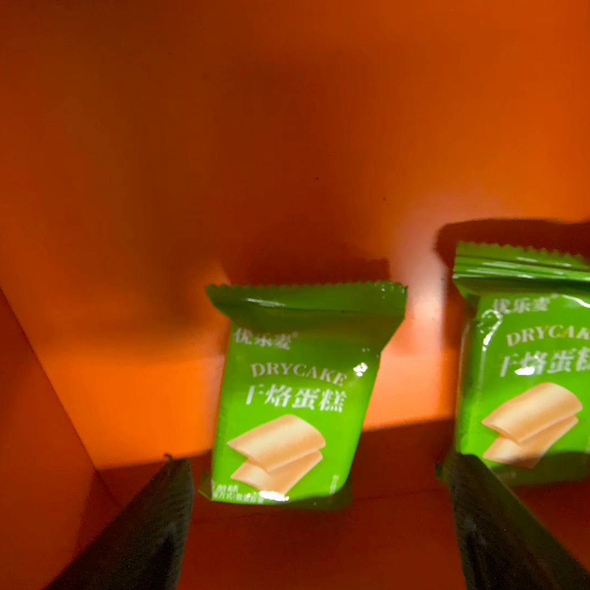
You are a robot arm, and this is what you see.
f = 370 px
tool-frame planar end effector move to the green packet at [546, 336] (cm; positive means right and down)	[+6.1, -2.6]
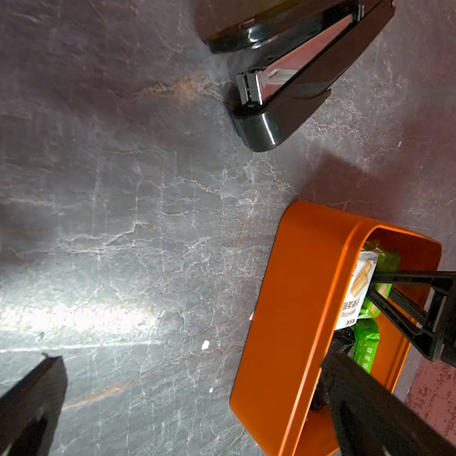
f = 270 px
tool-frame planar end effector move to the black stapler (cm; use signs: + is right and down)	[+6.6, -10.3]
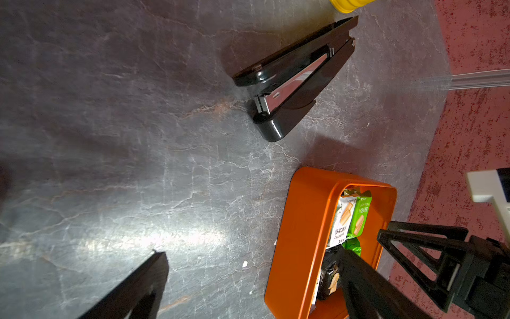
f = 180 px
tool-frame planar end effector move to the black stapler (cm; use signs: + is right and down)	[+3.8, -7.9]
